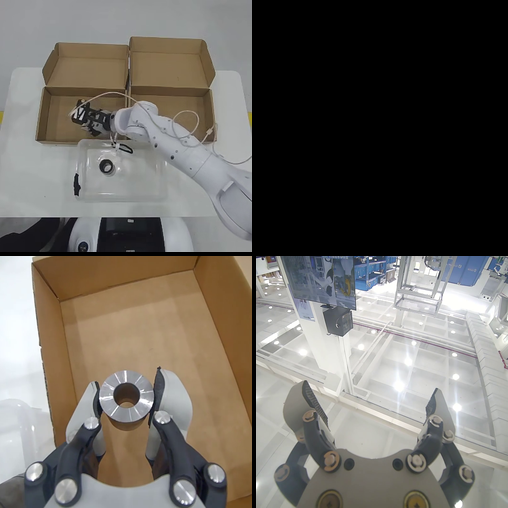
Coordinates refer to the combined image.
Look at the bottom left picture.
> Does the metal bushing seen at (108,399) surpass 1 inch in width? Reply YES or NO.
YES.
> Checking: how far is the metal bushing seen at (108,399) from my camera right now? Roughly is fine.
11 centimeters.
